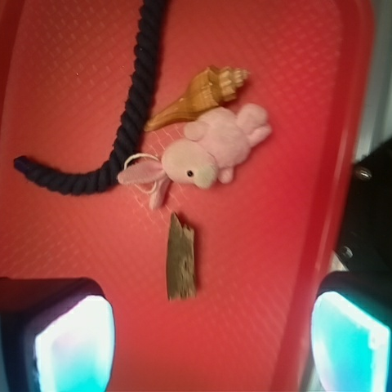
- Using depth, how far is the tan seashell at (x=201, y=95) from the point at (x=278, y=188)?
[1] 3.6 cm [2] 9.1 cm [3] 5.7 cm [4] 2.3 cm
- [2] 9.1 cm
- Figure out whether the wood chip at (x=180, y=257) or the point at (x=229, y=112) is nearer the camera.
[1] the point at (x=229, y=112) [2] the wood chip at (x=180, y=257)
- [1] the point at (x=229, y=112)
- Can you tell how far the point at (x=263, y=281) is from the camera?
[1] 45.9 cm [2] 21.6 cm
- [2] 21.6 cm
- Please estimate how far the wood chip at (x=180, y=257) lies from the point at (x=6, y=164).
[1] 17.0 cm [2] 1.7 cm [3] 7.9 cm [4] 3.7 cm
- [1] 17.0 cm
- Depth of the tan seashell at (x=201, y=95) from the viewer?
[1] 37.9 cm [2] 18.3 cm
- [2] 18.3 cm
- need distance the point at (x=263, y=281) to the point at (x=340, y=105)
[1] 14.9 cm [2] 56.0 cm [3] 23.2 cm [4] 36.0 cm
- [1] 14.9 cm
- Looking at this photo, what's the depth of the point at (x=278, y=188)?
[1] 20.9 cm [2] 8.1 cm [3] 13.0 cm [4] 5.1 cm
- [1] 20.9 cm
